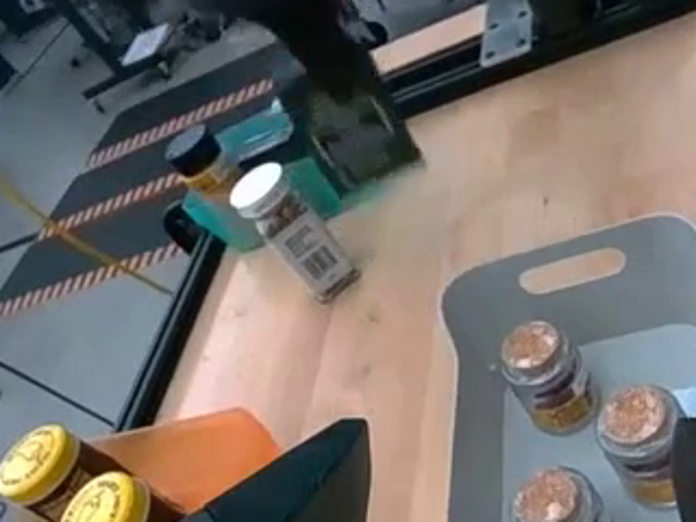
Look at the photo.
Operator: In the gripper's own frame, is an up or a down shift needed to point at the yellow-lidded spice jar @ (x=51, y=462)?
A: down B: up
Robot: A
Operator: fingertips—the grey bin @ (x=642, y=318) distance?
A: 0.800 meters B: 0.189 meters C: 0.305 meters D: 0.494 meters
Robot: C
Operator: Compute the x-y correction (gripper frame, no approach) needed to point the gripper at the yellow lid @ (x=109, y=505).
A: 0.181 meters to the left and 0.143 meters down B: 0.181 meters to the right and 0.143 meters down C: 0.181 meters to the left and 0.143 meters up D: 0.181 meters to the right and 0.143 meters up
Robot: A
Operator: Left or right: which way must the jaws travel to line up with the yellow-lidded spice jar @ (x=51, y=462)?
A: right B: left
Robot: B
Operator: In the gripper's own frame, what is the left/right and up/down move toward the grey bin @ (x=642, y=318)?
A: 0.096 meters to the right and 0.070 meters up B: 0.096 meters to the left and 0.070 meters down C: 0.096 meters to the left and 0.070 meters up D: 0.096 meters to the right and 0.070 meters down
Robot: D
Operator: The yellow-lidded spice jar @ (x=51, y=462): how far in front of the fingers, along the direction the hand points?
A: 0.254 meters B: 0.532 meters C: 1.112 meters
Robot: A
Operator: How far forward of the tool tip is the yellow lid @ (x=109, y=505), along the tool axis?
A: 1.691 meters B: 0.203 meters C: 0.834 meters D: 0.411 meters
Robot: B
